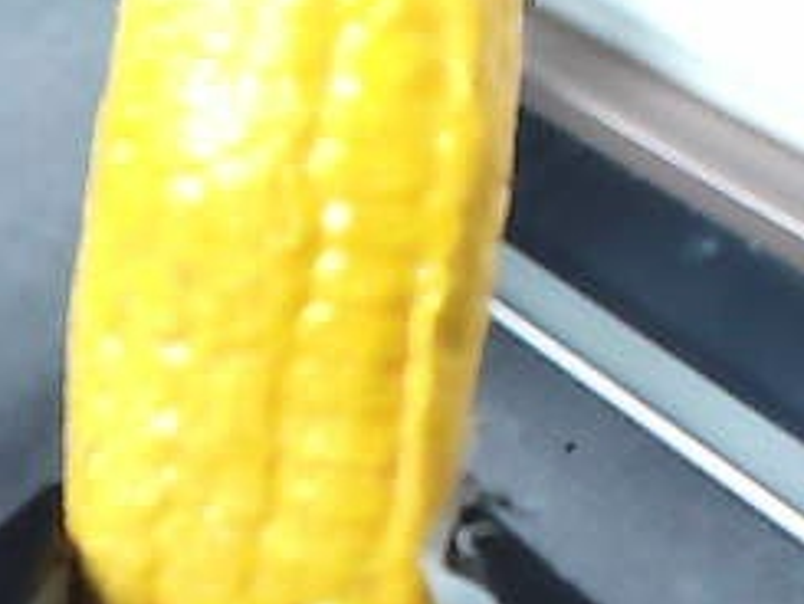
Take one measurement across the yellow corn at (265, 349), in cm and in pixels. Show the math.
Physical size ≈ 3.2 cm
Opposite edges: (70, 337), (476, 362)
Size in pixels = √((476 − 70)² + (362 − 337)²) = 407 px
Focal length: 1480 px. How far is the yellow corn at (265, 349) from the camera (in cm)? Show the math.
Depth = focal length × physical size / size in pixels = 1480 × 3.2 / 407 = 11.6 cm
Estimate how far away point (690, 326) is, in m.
0.45
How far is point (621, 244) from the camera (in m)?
0.45
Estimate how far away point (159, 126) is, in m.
0.11
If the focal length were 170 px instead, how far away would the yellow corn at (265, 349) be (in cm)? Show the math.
Depth = focal length × physical size / size in pixels = 170 × 3.2 / 407 = 1.3 cm
